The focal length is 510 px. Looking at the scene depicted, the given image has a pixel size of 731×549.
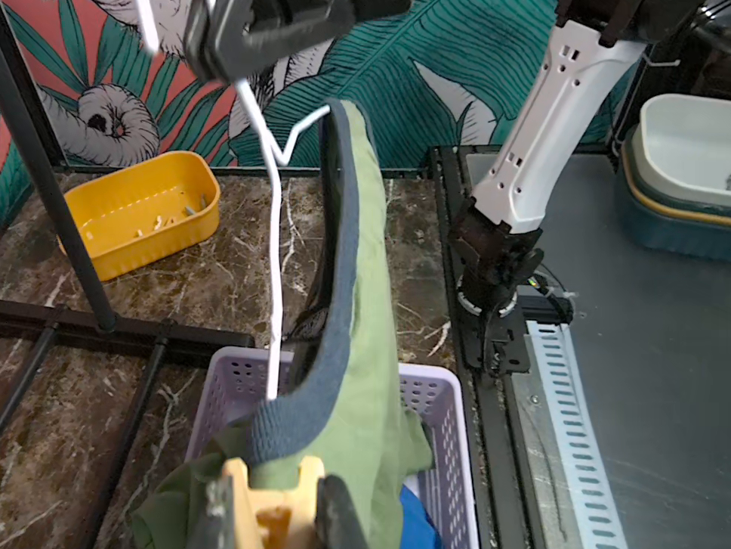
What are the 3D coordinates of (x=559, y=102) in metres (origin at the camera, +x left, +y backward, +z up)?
(-0.168, -0.489, 0.148)

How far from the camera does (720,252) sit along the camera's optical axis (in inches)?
29.90

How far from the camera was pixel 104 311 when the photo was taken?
0.585 meters

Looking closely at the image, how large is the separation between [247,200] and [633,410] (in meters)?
0.573

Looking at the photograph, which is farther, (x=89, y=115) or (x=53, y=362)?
(x=89, y=115)

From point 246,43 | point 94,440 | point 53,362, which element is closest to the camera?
point 246,43

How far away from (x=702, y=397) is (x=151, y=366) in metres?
0.614

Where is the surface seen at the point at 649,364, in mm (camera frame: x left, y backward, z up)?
(-311, -674, -89)

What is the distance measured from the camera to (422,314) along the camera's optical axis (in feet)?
2.307

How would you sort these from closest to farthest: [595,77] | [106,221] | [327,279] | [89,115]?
[327,279], [595,77], [106,221], [89,115]

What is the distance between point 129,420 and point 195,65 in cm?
51.0

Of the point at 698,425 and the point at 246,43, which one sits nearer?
the point at 246,43

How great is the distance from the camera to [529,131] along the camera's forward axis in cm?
51.3

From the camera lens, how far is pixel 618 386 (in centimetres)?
65.2

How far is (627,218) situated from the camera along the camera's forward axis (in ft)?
2.558

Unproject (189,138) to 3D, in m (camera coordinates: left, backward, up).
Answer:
(0.335, -0.895, 0.241)

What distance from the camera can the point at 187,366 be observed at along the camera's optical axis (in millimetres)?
626

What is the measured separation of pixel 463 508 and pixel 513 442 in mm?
142

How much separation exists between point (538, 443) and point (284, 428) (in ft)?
1.642

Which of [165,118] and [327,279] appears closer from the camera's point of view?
[327,279]

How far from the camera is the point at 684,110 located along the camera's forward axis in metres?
0.775

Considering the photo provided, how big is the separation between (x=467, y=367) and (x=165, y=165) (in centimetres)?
53.4

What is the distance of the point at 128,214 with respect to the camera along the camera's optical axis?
0.779 meters
